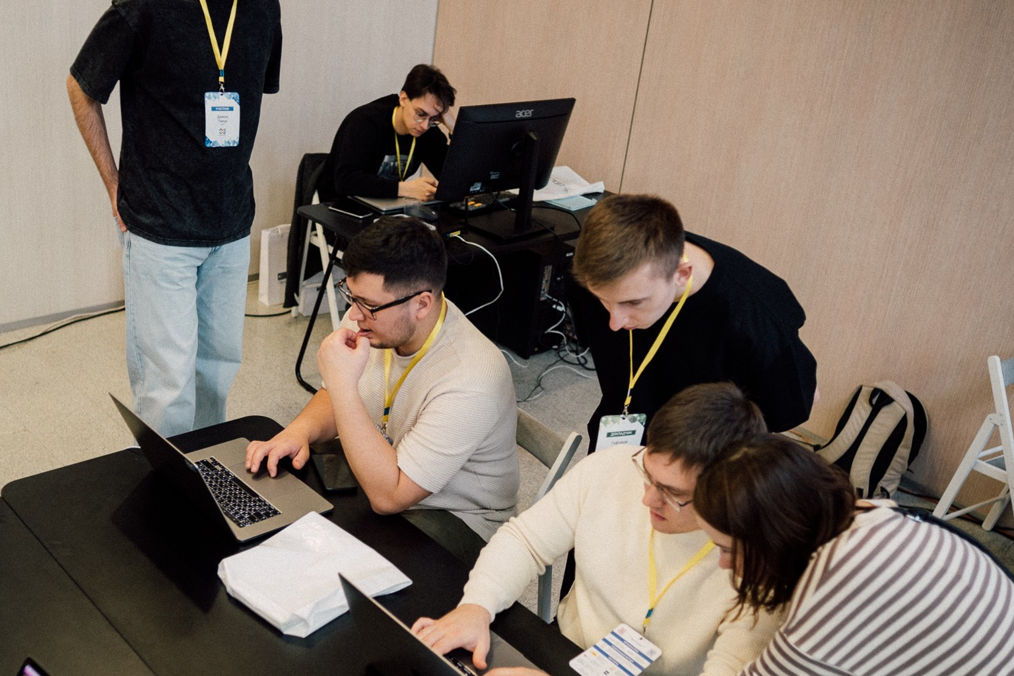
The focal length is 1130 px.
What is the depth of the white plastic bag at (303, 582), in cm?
221.2
